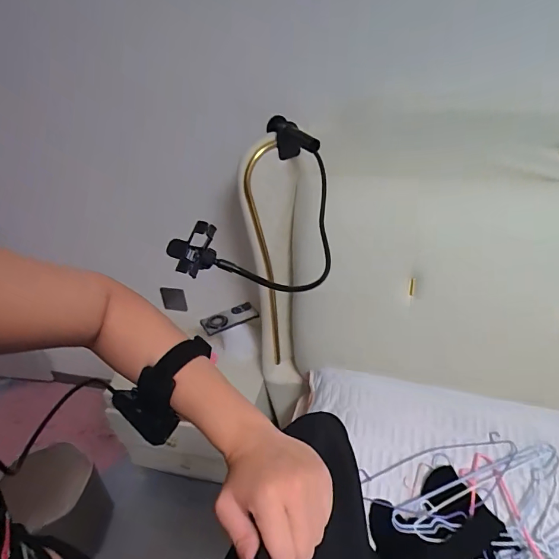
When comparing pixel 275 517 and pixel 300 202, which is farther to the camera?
pixel 300 202

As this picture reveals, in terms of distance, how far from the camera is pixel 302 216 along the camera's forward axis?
1023mm

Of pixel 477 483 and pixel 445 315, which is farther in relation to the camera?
pixel 445 315

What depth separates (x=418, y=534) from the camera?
77.1 cm

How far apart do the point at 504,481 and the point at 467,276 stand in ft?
1.539

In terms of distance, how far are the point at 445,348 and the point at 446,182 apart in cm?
45.5

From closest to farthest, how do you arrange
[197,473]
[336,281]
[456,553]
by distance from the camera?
1. [456,553]
2. [336,281]
3. [197,473]

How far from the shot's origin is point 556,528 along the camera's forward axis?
0.780 m

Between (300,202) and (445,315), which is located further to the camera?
(445,315)

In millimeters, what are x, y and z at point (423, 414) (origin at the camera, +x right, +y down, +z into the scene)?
(329, 308, 948)

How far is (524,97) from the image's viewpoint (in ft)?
2.115

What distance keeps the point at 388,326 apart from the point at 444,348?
0.513 feet

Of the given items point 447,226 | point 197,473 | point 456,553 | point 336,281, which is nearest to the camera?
point 456,553

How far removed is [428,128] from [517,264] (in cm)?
44.7

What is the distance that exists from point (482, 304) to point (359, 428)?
0.445m

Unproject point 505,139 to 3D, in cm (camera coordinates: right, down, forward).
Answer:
(42.5, -26.2, 78.0)

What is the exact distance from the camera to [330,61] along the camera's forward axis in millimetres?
548

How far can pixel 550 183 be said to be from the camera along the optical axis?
0.864 m

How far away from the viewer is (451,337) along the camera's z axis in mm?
1110

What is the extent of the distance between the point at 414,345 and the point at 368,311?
6.13 inches

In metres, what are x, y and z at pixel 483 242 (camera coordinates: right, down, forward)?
(0.493, -0.090, 1.005)

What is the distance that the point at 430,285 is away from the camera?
3.594ft

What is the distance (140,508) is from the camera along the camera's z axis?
4.636 ft
